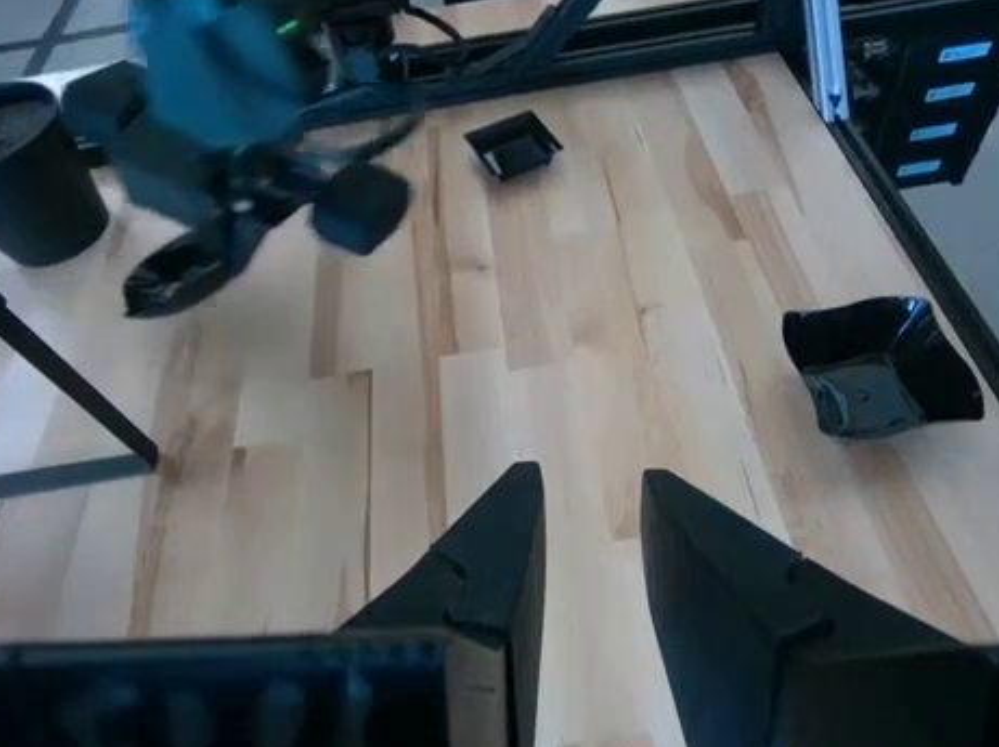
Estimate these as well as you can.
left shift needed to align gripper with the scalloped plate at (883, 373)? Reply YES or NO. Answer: NO
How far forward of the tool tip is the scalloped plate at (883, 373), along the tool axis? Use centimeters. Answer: 28.4 centimeters forward.
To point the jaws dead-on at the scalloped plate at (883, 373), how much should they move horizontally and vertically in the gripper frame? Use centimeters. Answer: 19.0 centimeters right and 8.2 centimeters down.
